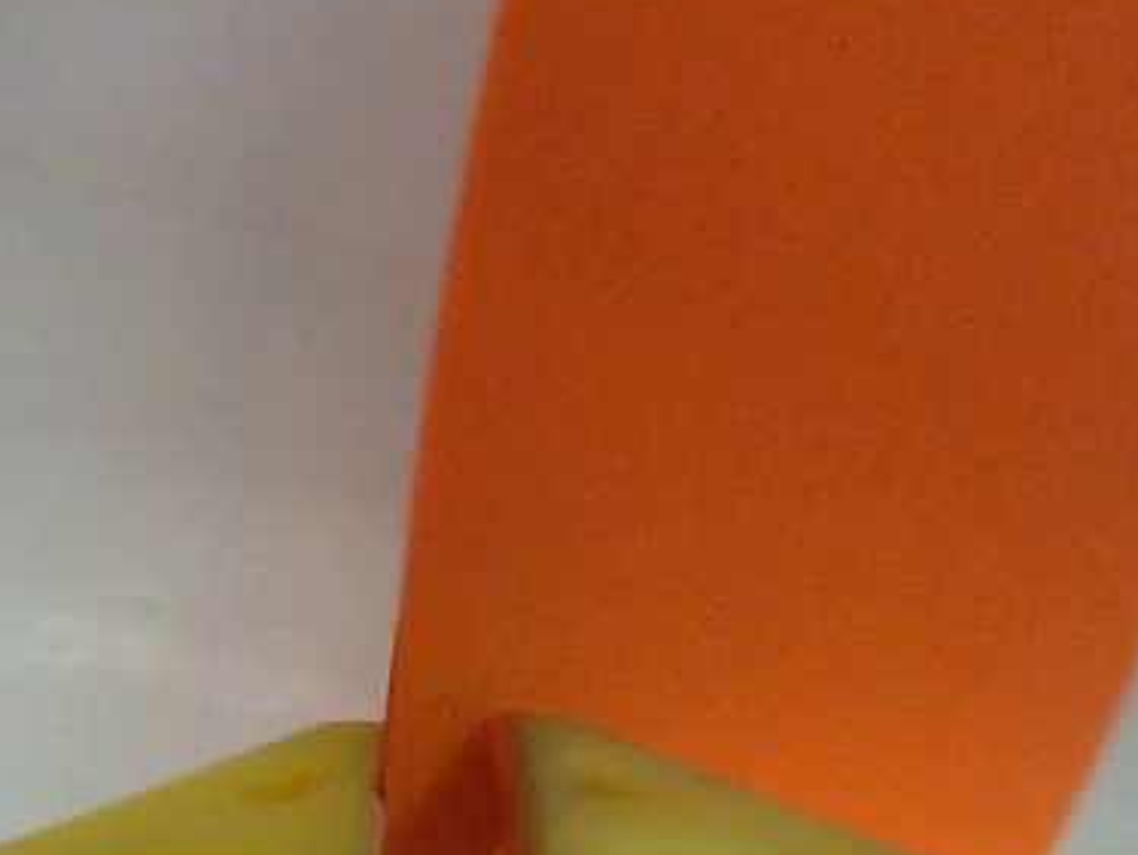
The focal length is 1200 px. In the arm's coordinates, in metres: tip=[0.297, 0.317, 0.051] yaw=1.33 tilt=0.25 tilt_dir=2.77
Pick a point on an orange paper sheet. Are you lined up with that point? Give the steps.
Orange paper sheet: at (896, 232)
Going straight down, the gripper lands at: (437, 599)
Error right in the picture ≈ 0.046 m
Error up in the picture ≈ 0.039 m
Picture right, in the arm's axes = (cos(yaw), sin(yaw)) = (cos(1.33), sin(1.33)) = (0.238, 0.971)
Picture up, in the arm's axes = (-sin(yaw), cos(yaw)) = (-0.971, 0.238)
Move = error right * picture right + error up * picture up = 0.046 * (0.238, 0.971) + 0.039 * (-0.971, 0.238) = (-0.027, 0.054) m
Goal = tip + move = (0.297, 0.317) + (-0.027, 0.054) = (0.270, 0.371) m
Length of the move = sqrt((-0.027)^2 + 0.054^2) = 0.060 m
Lined up (within 0.02 m)? 0.060 >= 0.02, so no
